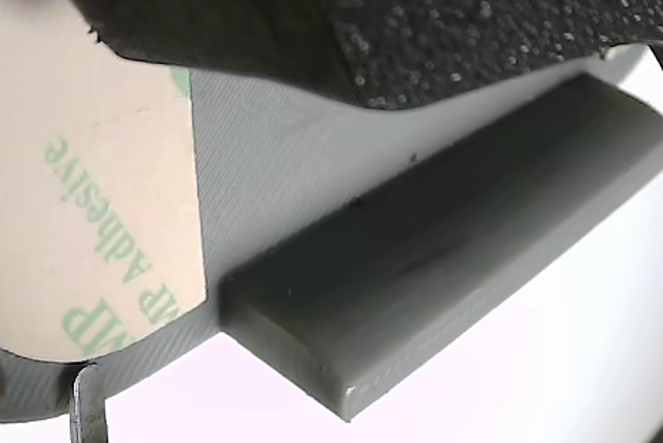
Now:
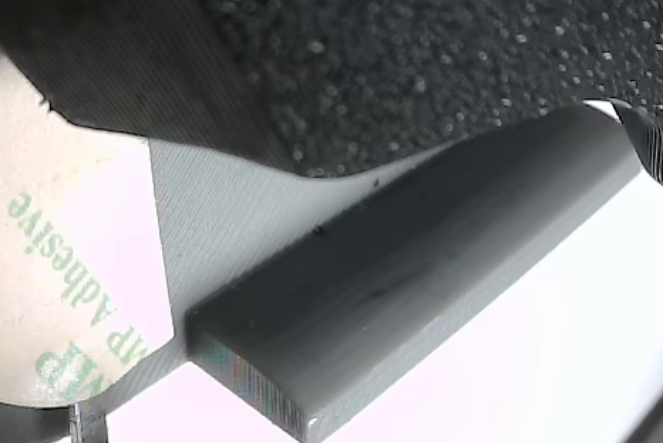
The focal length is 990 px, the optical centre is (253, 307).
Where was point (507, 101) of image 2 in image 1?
[570, 36]
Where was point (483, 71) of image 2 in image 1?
[547, 1]
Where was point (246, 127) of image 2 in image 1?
[308, 49]
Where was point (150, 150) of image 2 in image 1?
[192, 104]
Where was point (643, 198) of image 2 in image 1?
out of view
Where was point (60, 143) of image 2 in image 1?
[102, 86]
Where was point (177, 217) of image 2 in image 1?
[215, 176]
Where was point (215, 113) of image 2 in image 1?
[276, 33]
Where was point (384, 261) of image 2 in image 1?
[423, 233]
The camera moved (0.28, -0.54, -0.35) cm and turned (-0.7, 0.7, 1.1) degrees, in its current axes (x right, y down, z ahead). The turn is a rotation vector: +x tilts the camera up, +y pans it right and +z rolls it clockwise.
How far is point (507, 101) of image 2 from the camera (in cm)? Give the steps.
Same point in image 1: (570, 36)
Lens distortion: too large to triangulate
Estimated depth ≈ 6.5 cm
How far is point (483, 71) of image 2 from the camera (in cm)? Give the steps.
Same point in image 1: (547, 1)
Lens distortion: too large to triangulate
Estimated depth ≈ 6.2 cm
